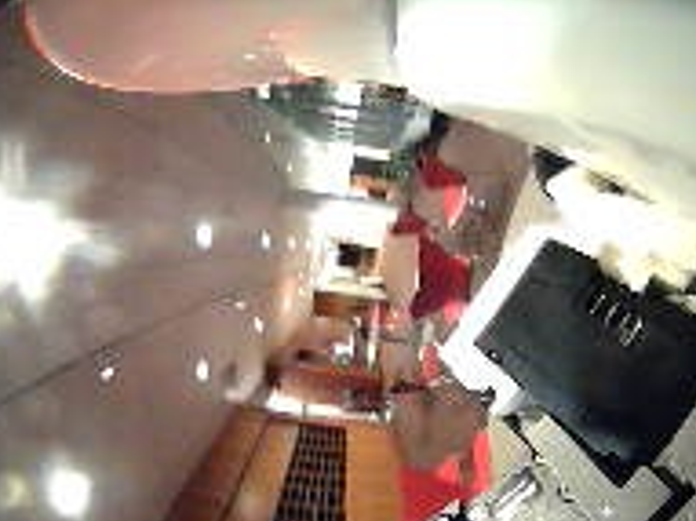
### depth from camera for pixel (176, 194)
Depth: 100.8 in.

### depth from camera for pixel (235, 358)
Depth: 156.6 in.

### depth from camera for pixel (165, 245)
Depth: 98.8 in.

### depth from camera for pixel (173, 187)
Depth: 98.1 in.

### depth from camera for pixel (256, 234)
Depth: 172.6 in.

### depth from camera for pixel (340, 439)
Depth: 148.1 in.

